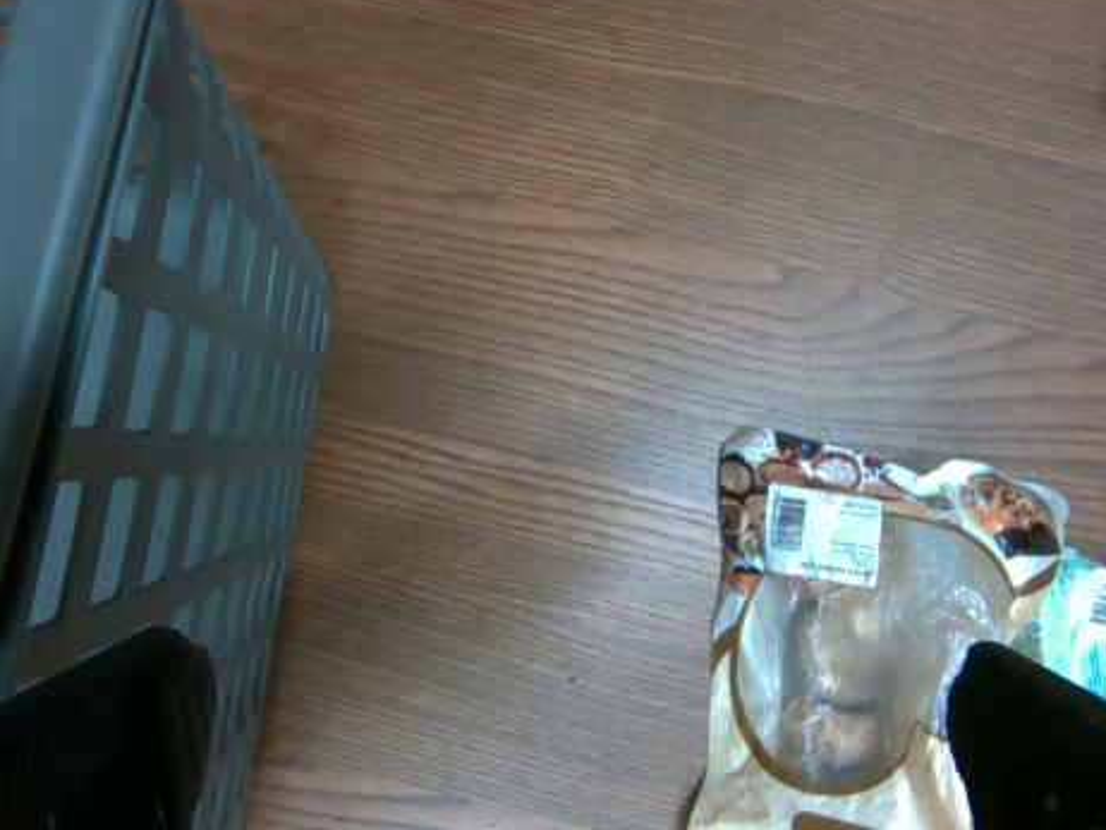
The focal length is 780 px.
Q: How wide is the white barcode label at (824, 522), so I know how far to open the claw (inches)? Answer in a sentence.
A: The real width of the white barcode label at (824, 522) is roughly 1.9 inches.
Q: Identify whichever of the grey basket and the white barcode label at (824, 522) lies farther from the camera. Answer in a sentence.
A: Of the two, the grey basket and the white barcode label at (824, 522), the farther is the white barcode label.
